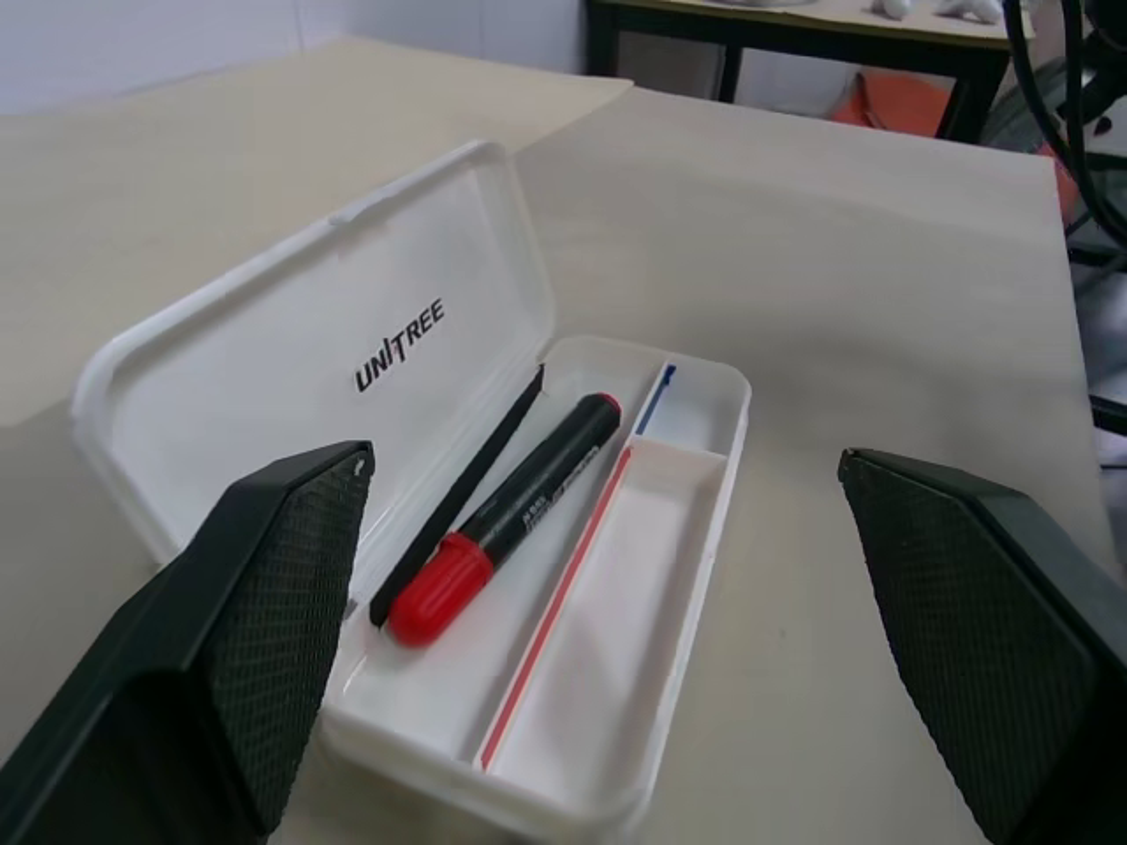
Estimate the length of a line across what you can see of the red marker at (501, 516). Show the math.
Actual size ≈ 1.4 cm
Opposite edges: (485, 502), (525, 536)
Apparent size = √((525 - 485)² + (536 - 502)²) = 52 px
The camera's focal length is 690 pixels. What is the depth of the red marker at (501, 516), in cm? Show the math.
Distance = focal length · actual size / apparent size = 690 · 1.4 / 52 = 18.6 cm
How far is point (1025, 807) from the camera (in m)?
0.062
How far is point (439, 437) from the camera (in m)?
0.197
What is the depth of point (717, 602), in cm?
19.1
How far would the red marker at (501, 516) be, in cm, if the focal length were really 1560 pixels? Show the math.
Distance = focal length · actual size / apparent size = 1560 · 1.4 / 52 = 42.0 cm
